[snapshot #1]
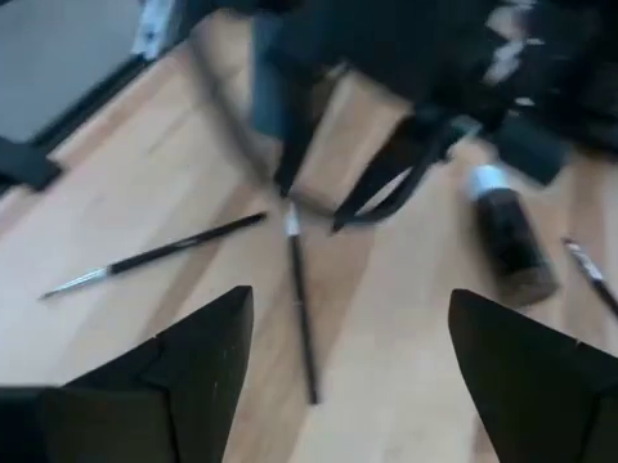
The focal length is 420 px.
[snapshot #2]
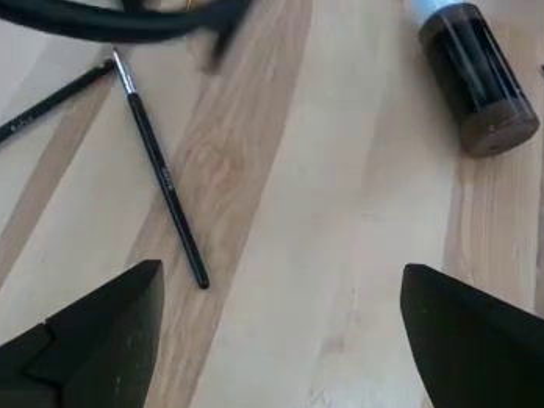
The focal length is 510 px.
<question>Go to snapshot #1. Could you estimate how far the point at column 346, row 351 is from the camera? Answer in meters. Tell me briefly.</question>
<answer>0.243 m from the camera.</answer>
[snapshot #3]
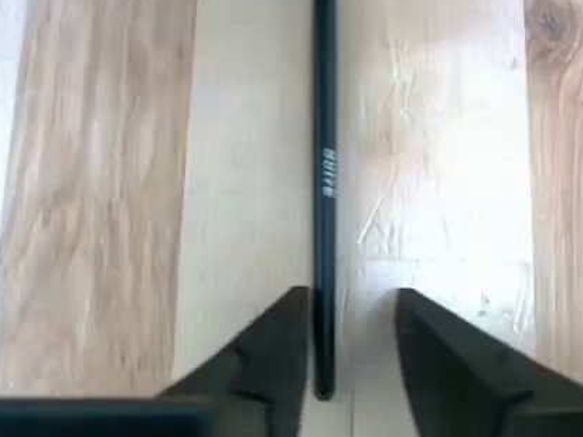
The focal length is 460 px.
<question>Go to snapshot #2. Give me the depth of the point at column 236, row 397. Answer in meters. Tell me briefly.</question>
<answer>0.199 m.</answer>
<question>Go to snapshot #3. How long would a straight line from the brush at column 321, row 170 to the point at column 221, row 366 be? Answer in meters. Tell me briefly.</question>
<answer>0.061 m</answer>
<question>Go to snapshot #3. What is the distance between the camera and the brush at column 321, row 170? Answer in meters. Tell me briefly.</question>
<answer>Approximately 0.115 m.</answer>
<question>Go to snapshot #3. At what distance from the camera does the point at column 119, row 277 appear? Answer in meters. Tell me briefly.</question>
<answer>The point at column 119, row 277 sits about 0.115 m away.</answer>
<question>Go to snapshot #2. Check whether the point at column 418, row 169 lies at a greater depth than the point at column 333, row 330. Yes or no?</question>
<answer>Yes</answer>
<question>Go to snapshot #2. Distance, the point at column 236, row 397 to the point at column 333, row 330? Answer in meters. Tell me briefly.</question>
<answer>Around 0.049 m, point to point.</answer>
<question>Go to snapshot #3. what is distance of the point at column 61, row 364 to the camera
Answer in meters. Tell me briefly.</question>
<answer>That's 0.113 m.</answer>
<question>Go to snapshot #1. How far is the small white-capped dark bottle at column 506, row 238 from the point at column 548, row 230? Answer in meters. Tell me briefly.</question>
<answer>I get 0.069 m.</answer>
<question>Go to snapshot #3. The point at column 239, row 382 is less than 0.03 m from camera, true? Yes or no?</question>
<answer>No</answer>
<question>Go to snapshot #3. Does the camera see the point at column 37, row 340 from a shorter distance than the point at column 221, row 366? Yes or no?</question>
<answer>No</answer>
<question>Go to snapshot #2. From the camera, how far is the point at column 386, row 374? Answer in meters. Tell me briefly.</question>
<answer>Estimated at 0.212 m.</answer>
